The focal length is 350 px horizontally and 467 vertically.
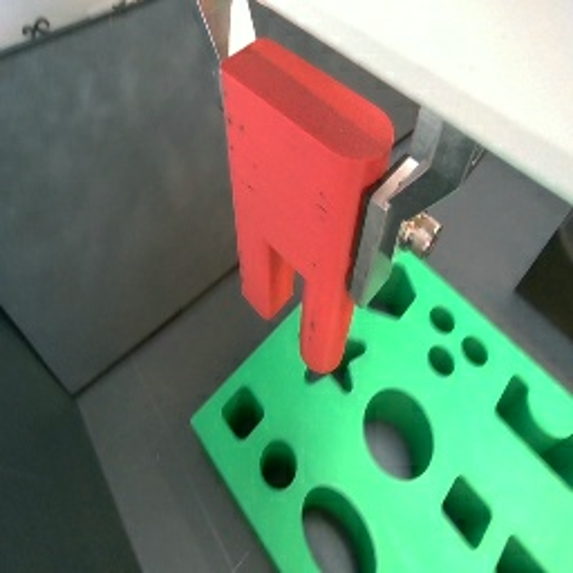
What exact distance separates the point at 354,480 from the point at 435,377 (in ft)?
0.308

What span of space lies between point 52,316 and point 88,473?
0.107 meters

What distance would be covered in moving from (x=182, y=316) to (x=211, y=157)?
0.127 m

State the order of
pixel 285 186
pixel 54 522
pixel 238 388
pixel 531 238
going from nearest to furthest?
pixel 285 186 < pixel 54 522 < pixel 238 388 < pixel 531 238

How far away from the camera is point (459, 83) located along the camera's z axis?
69mm

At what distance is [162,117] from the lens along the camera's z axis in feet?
1.101

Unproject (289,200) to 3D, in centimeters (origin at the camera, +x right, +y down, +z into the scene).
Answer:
(0.4, -2.6, 13.9)

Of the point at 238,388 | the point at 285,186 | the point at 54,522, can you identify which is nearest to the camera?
the point at 285,186

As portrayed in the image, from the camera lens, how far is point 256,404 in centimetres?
28.6

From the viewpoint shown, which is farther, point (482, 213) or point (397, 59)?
point (482, 213)

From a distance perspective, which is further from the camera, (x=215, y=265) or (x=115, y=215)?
(x=215, y=265)

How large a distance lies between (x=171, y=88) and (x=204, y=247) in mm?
120

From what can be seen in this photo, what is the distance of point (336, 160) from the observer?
0.112 meters

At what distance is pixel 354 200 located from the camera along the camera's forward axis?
4.74 inches

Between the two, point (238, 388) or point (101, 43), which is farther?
point (101, 43)

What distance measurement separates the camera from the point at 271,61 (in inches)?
5.04

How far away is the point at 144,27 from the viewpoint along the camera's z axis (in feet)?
1.057

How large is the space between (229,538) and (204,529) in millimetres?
20

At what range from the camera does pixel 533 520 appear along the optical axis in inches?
9.23

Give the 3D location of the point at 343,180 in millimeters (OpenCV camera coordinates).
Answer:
(21, -27, 116)

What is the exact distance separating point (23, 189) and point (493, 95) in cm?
33.7

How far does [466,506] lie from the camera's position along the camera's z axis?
0.842 feet

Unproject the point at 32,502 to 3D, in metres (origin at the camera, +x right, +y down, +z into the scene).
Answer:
(-0.147, 0.095, 0.206)
